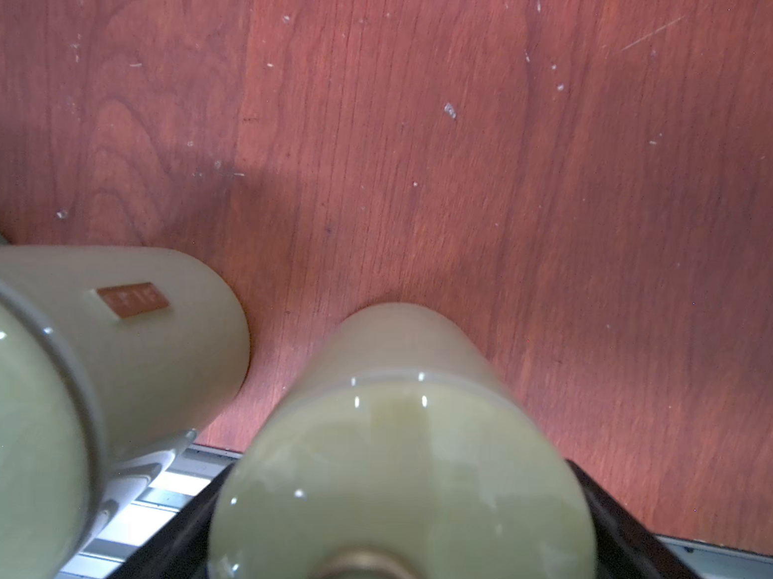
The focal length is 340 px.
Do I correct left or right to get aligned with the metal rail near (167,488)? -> left
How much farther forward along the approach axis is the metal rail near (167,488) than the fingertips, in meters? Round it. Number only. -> 0.04
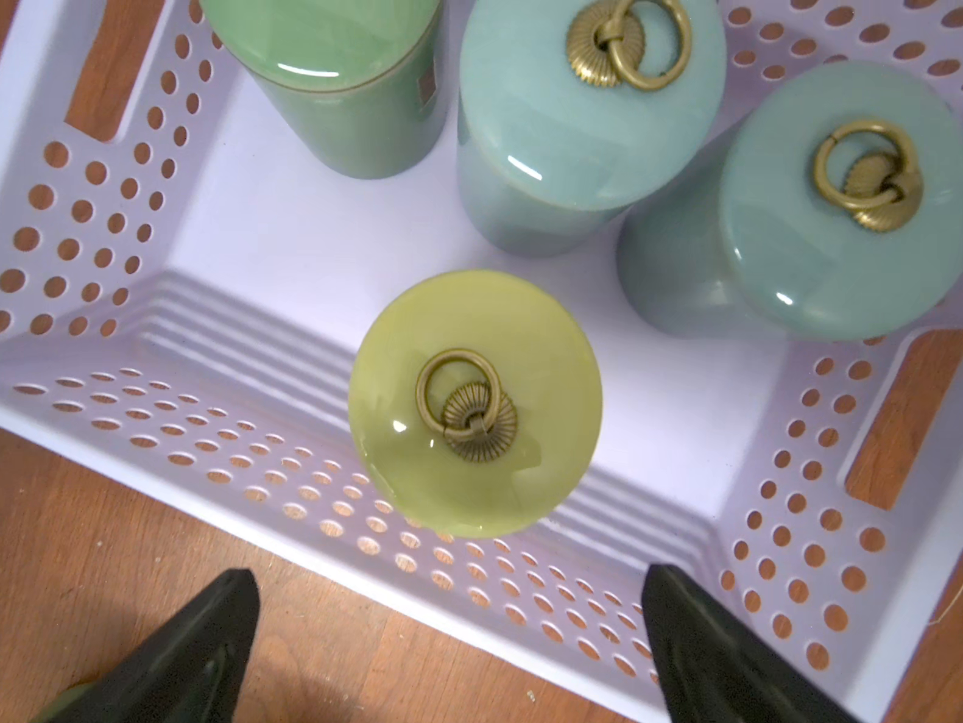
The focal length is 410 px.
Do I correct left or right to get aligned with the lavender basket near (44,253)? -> left
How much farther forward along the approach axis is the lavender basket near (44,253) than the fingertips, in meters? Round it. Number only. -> 0.09
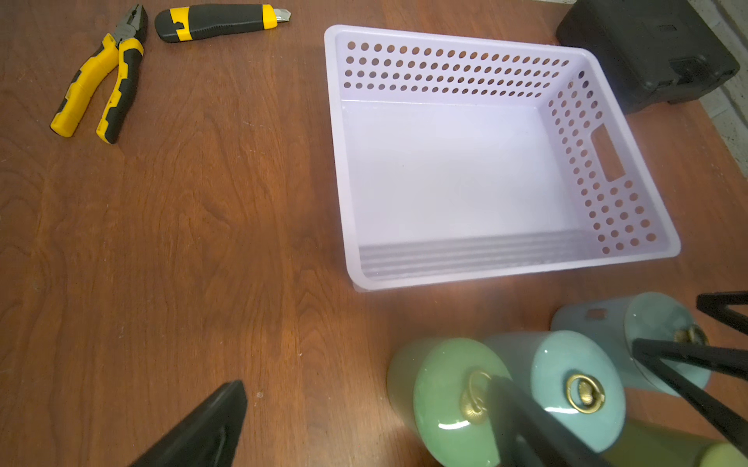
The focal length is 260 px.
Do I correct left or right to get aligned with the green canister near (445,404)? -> right
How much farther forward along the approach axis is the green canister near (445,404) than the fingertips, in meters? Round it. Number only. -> 0.05
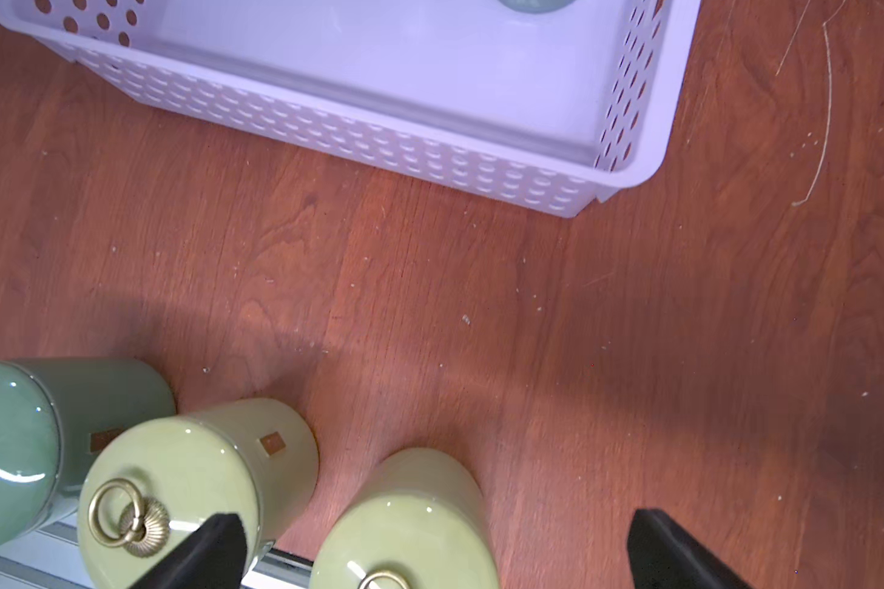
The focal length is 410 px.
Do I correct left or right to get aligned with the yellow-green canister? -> left
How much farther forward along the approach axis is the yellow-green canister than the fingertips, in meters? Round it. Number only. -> 0.03
